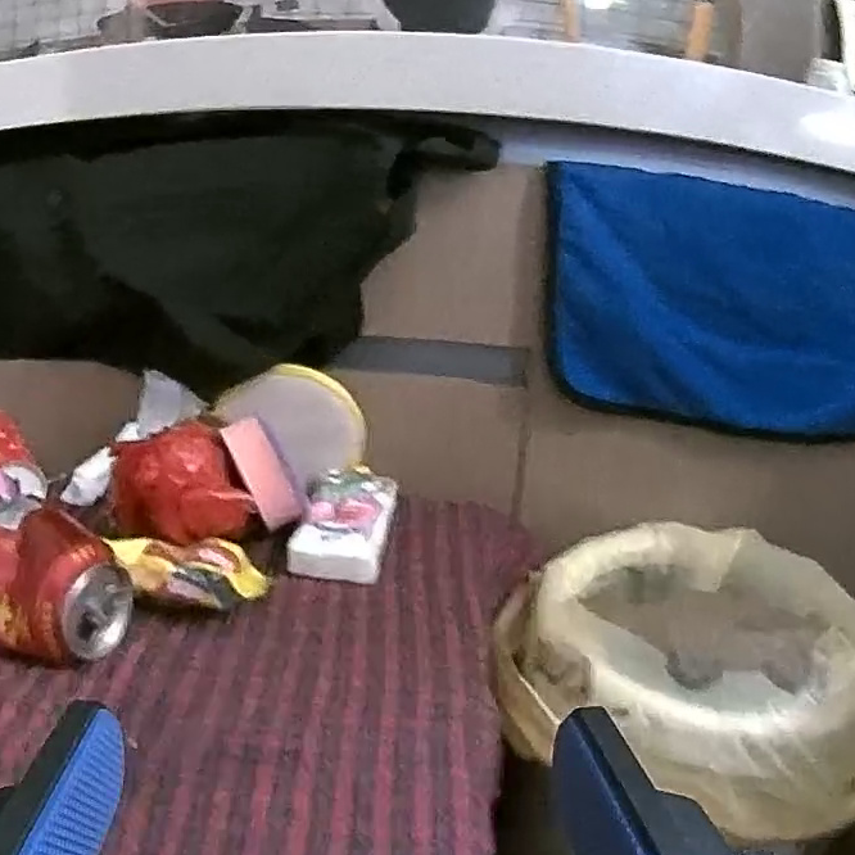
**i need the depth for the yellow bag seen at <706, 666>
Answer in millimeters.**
385 mm or so.

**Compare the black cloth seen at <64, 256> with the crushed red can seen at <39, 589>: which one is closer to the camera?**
The crushed red can is nearer the lens.

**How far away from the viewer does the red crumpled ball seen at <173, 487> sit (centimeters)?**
The camera is 45.5 cm from the red crumpled ball seen at <173, 487>.

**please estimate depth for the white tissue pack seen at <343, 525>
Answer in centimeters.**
Its depth is about 50.6 cm.

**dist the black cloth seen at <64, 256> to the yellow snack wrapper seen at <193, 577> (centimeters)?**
Roughly 26.9 cm.

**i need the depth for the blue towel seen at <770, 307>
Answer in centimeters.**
The blue towel seen at <770, 307> sits about 47.7 cm away.

